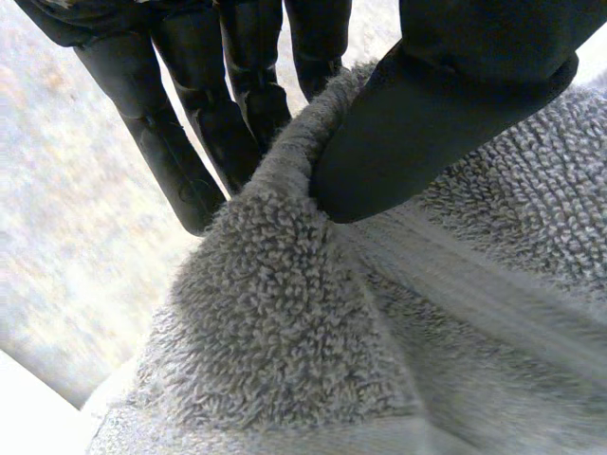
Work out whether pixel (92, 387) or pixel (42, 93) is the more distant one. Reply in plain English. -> Farther: pixel (92, 387)
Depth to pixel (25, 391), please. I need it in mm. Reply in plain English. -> It's 539 mm away.
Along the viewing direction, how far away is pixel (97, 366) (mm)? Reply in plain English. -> Pixel (97, 366) sits about 617 mm away.
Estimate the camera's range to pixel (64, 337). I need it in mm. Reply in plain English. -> Its depth is about 594 mm.
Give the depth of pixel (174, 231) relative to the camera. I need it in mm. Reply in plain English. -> It's 628 mm away.
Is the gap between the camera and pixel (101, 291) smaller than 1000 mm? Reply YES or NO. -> YES
